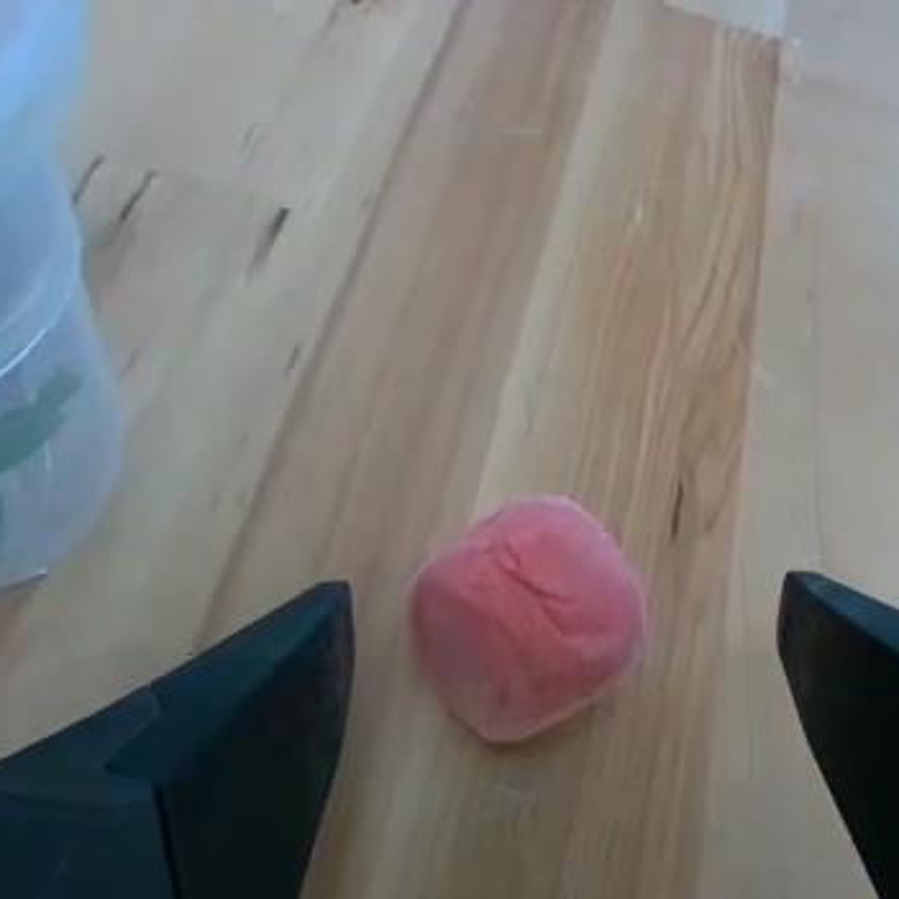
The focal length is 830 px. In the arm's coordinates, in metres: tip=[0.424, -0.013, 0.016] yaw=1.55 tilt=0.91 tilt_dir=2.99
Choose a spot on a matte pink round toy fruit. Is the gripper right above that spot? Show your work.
Matte pink round toy fruit: at (526, 598)
Going straight down, the gripper lands at: (563, 614)
Offset right in the picture ≈ -0.006 m
Offset up in the picture ≈ 0.001 m
Picture right, in the arm's axes = (cos(yaw), sin(yaw)) = (cos(1.55), sin(1.55)) = (0.021, 1.000)
Picture up, in the arm's axes = (-sin(yaw), cos(yaw)) = (-1.000, 0.021)
Move = offset right · picture right + offset up · picture up = -0.006 · (0.021, 1.000) + 0.001 · (-1.000, 0.021) = (-0.001, -0.006) m
Target = tip + move = (0.424, -0.013) + (-0.001, -0.006) = (0.423, -0.019) m
Length of the move = √((-0.001)² + (-0.006)²) = 0.006 m
Lined up (within 0.02 m)? 0.006 < 0.02, so yes
